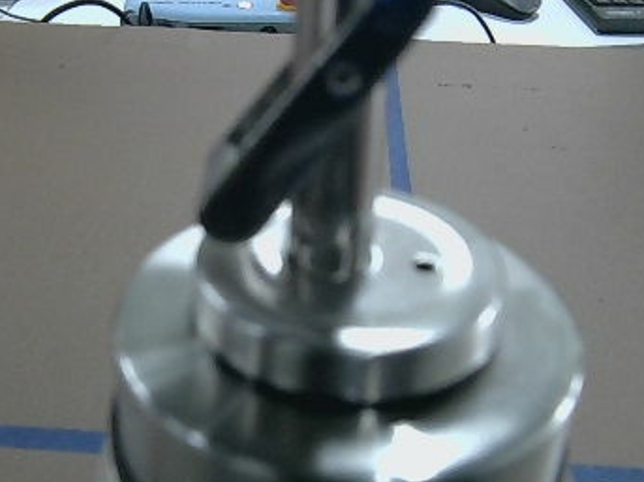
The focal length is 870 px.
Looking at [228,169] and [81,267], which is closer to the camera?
[228,169]

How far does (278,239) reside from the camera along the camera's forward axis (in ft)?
0.324

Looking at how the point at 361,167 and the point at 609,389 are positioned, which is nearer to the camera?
the point at 361,167

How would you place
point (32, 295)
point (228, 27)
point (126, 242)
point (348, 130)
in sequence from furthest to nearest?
point (228, 27), point (126, 242), point (32, 295), point (348, 130)

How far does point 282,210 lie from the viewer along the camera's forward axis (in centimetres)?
9.7

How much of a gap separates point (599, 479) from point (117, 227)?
0.235 metres

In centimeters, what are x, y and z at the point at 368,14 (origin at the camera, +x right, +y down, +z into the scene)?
(0.4, -2.0, 7.8)

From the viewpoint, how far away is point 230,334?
0.089m

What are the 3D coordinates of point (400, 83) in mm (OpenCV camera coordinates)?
(50, -101, 565)

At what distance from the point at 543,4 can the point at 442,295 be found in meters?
1.005

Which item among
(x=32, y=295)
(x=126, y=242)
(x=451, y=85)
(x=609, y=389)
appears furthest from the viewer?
(x=451, y=85)

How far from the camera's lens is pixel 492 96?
1.824 feet

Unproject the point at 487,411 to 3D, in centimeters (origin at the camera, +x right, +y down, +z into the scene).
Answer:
(1.7, 1.7, 8.9)

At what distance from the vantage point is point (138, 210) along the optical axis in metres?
0.419

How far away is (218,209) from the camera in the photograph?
0.288 feet

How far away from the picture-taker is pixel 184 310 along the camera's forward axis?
9.7 centimetres

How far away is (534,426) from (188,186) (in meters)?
0.366

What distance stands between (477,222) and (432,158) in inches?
2.56

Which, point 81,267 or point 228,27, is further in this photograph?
point 228,27

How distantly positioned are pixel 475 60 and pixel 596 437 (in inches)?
13.80

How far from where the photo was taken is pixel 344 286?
9.2 cm

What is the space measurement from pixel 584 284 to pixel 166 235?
190 millimetres

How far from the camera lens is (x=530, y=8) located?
976 millimetres
